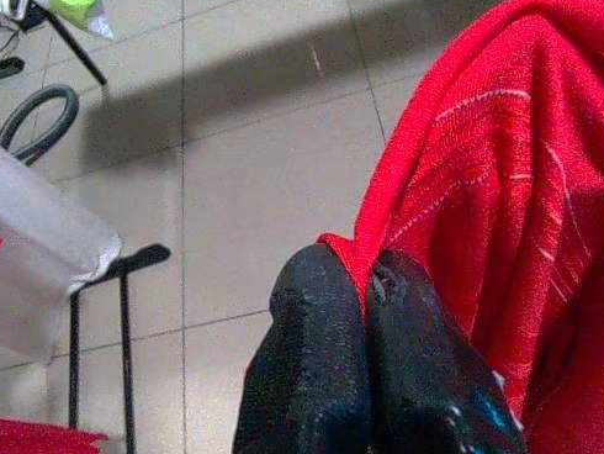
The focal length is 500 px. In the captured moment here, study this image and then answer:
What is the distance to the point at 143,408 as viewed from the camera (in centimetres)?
103.4

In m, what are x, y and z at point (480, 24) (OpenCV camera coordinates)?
(0.038, -0.044, 0.105)

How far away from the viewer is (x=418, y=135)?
10.4cm

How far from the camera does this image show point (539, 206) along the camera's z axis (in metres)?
0.108

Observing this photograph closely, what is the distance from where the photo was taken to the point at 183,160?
1290 mm

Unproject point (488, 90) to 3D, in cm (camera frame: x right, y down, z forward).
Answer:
(3.9, -2.8, 10.1)

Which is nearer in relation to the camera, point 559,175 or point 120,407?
point 559,175

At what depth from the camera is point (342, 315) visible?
71 millimetres

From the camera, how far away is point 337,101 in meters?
1.251

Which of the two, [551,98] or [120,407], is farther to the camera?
[120,407]

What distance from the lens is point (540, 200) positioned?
107mm

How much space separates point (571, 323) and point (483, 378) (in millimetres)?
88

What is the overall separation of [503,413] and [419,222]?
5.3 centimetres

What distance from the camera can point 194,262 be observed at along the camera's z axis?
1.155 m

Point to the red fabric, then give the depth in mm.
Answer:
[526, 204], 108 mm

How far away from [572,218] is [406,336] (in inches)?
2.80

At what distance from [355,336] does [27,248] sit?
1.077 metres
